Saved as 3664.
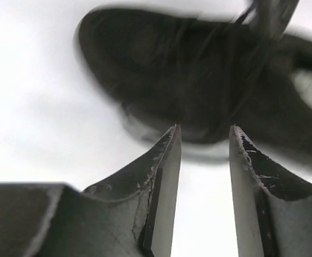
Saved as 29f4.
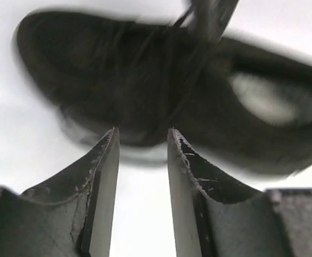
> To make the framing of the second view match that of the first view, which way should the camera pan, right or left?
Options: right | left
left
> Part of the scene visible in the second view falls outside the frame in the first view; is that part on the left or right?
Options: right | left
right
